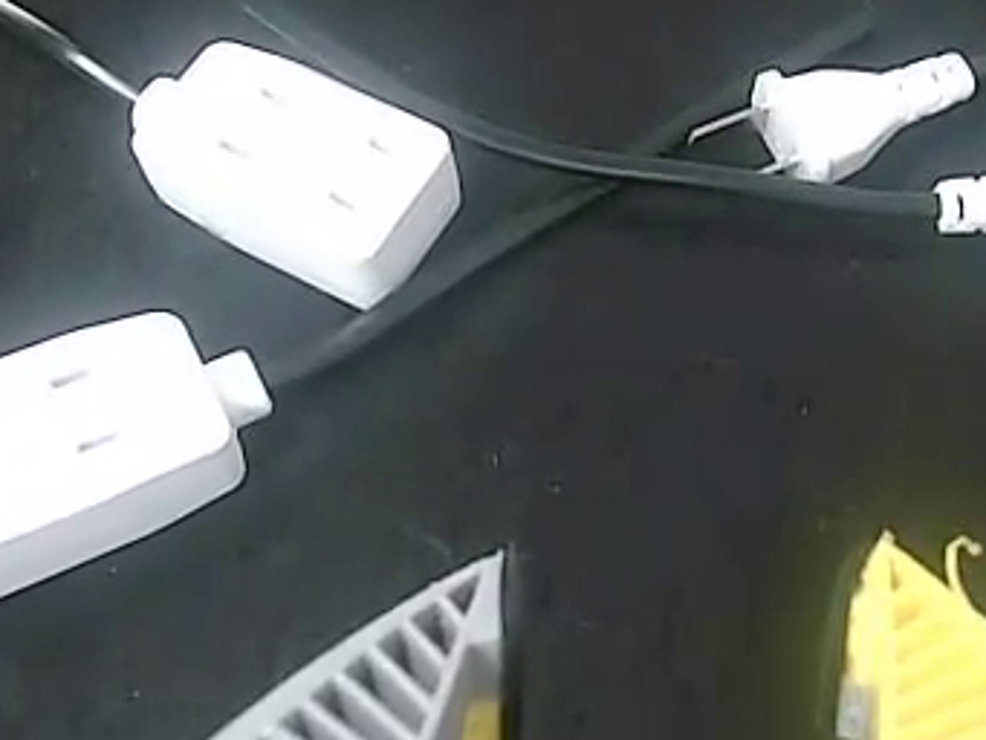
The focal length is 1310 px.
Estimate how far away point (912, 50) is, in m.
0.250
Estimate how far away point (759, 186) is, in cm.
22.7
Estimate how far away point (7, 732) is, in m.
0.192
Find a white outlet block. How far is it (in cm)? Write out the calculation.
Pixel: (296, 163)
Edges: (134, 93), (438, 236)
Size in the image = √((438 − 134)² + (236 − 93)²) = 336 px
True size ≈ 5.7 cm
Distance = focal length × true size / size in the image = 1310 × 5.7 / 336 = 22.2 cm
